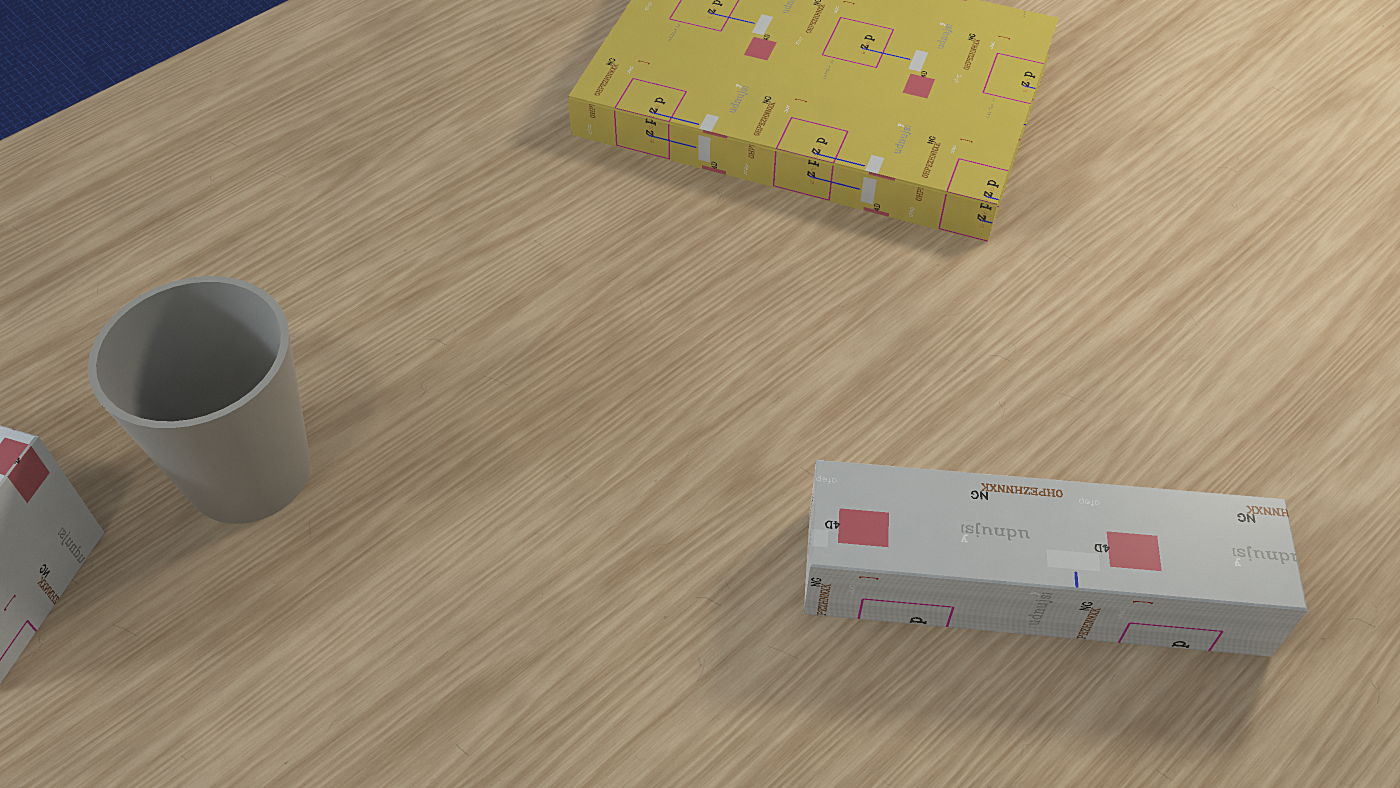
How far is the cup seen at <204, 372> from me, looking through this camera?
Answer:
About 539 mm
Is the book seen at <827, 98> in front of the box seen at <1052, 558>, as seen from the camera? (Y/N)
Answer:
N
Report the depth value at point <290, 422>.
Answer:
About 512 mm
